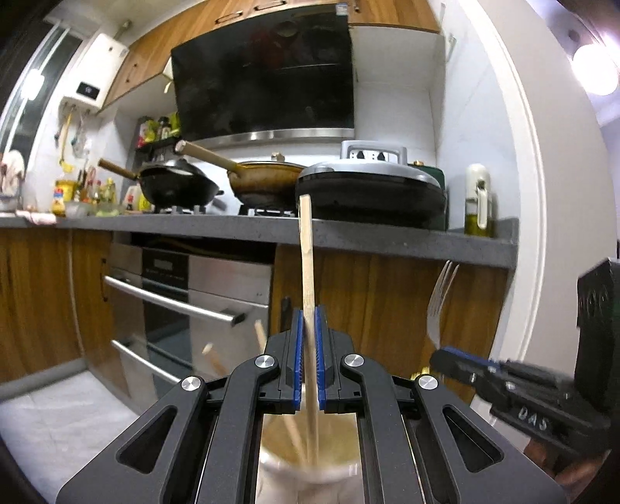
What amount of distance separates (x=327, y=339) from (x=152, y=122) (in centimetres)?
157.2

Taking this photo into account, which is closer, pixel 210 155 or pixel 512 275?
pixel 512 275

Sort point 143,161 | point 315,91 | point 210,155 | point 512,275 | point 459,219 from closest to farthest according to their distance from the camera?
point 512,275 < point 210,155 < point 459,219 < point 315,91 < point 143,161

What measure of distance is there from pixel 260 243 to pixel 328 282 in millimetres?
156

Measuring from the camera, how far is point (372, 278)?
0.387 metres

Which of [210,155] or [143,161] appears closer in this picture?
[210,155]

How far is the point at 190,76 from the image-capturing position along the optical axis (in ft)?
2.639

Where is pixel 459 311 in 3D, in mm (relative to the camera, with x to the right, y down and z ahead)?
(262, 97, 350)

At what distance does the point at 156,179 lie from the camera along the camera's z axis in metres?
0.716

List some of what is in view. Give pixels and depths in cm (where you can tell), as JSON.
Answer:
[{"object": "brown pan", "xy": [267, 182], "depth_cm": 62.4}, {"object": "black wok", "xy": [176, 188], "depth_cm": 78.8}, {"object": "wooden chopstick", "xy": [306, 247]}, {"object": "lidded electric griddle", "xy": [372, 189], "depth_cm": 32.9}, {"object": "oil bottle", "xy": [478, 205], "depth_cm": 34.0}, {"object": "bench", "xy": [216, 226], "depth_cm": 42.2}]

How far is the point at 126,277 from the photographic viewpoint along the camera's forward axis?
54.0cm

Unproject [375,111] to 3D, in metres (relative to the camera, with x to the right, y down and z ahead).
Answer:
(0.291, -0.642, 0.888)

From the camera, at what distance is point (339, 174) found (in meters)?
0.335

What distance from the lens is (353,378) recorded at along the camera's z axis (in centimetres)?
7.3

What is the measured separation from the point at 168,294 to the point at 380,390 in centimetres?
56.8

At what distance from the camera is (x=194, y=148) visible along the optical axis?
464 mm

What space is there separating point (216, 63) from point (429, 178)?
1.057 meters

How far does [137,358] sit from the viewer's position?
498 mm
